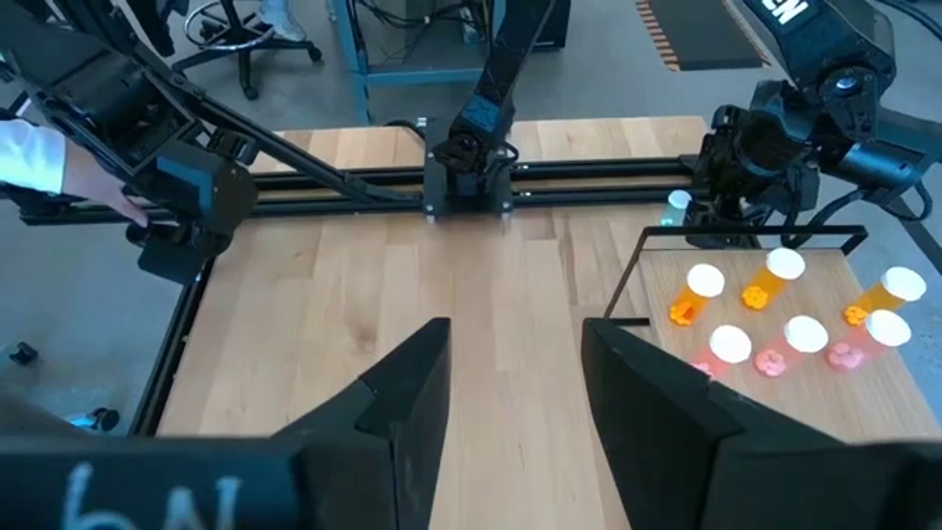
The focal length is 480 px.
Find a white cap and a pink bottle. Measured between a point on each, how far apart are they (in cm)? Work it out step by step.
White cap: pixel (730, 345), depth ~ 34.1 cm
Pink bottle: pixel (799, 340), depth ~ 34.0 cm
Offset across the image ~ 5.0 cm
Depth offset = 34.1 - 34.0 = 0.1 cm
Total distance = sqrt(offset across the image**2 + depth offset**2) = sqrt(5.0**2 + 0.1**2) = 5.0 cm
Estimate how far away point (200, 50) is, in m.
2.299
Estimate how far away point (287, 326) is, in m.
0.596
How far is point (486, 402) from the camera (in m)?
0.531
